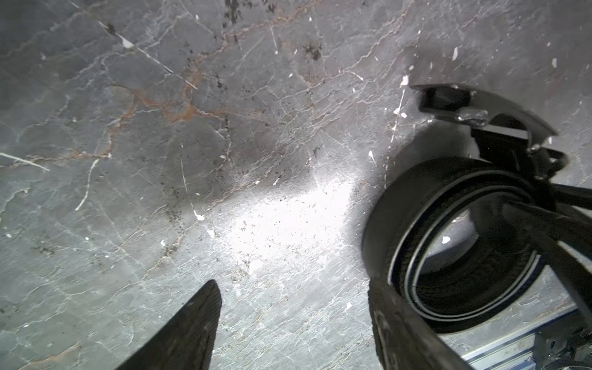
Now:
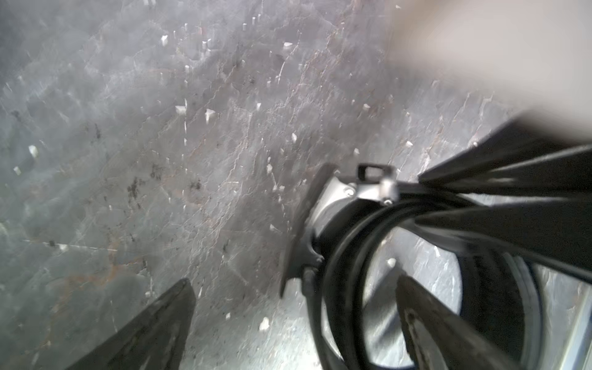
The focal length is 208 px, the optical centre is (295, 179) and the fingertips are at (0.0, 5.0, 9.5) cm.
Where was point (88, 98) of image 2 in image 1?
out of view
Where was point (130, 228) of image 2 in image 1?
[218, 67]
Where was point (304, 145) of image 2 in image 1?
[457, 75]
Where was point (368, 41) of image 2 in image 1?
out of view
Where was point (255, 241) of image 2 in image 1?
[347, 161]
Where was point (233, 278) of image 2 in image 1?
[310, 185]
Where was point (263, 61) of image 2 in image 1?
out of view
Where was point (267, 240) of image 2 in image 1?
[358, 165]
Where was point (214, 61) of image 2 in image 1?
out of view
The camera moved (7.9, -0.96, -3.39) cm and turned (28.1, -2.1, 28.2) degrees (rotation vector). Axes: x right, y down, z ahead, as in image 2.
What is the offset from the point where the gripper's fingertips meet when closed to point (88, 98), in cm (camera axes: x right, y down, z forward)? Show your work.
In image 1: out of view, so can't triangulate
Estimated depth ≈ 17.9 cm
Right of the camera ≈ -17.9 cm
Down from the camera ≈ -6.5 cm
Offset = (right, down, depth) − fingertips = (-17.9, -6.5, 17.9) − (0.0, 5.0, 9.5) = (-17.9, -11.5, 8.4) cm
Between the fingers? no
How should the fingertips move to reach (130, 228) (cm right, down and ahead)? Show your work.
In image 1: (218, 67)
Lens distortion: small
Corrected for the turn = (218, 67) rotated by (-28.1, 2.1, -28.2) degrees = (216, 217)
Shift in x = 216 − 130 = 86 px
Pixels from centre = 216 − 295 = -79 px
Depth = (focal length × move right − pixels from centre × move ahead) ÷ shift = (208 × 7.9 − (-79) × (-3.39)) ÷ 86 = (1643.2 − 267.81) ÷ 86 = 1375.39 ÷ 86 = 16.0 cm
Right of the camera = (x − centre x) × depth ÷ focal length = (130 − 295) × 16.0 ÷ 208 = -12.7 cm
Down from the camera = (y − centre y) × depth ÷ focal length = (228 − 179) × 16.0 ÷ 208 = 3.8 cm
Offset = (right, down, depth) − fingertips = (-12.7, 3.8, 16.0) − (0.0, 5.0, 9.5) = (-12.7, -1.2, 6.5) cm
Between the fingers? no
